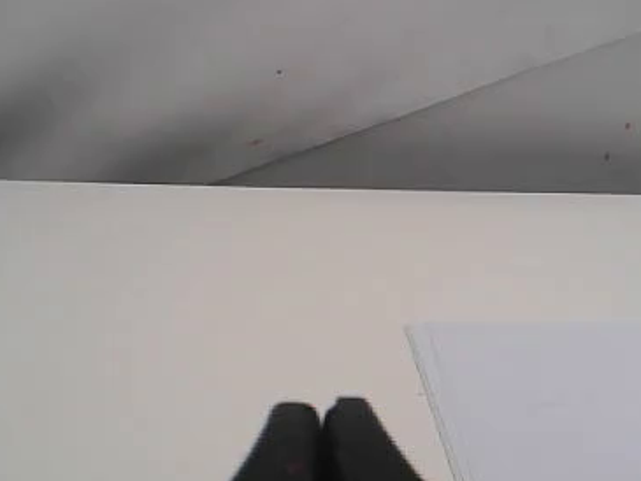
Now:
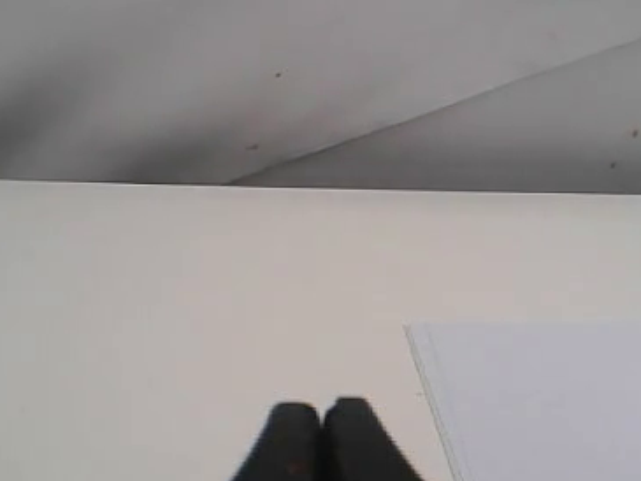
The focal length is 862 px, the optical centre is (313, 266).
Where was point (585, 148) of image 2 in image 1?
[582, 143]
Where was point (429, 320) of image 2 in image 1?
[429, 316]
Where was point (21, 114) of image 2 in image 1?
[22, 113]
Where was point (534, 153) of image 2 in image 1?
[532, 148]
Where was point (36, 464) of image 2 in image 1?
[44, 461]
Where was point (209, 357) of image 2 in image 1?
[213, 354]
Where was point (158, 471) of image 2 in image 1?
[164, 467]
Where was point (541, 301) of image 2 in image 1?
[539, 296]
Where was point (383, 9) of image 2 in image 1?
[381, 6]
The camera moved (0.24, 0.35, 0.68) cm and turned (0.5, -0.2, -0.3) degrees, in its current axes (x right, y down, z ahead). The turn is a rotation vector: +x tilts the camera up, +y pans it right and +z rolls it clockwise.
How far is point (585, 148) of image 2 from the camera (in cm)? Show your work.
Same point in image 1: (582, 143)
Lens distortion: small
Corrected for the turn = (582, 143) rotated by (-0.5, 0.2, 0.3) degrees = (586, 152)
Disparity in y = 152 − 148 = 4 px, too small to triangulate
Depth ≈ 81.3 cm
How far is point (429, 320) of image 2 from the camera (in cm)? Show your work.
Same point in image 1: (429, 316)
Lens distortion: small
Corrected for the turn = (429, 316) rotated by (-0.5, 0.2, 0.3) degrees = (432, 324)
Disparity in y = 324 − 320 = 4 px, too small to triangulate
Depth ≈ 54.5 cm
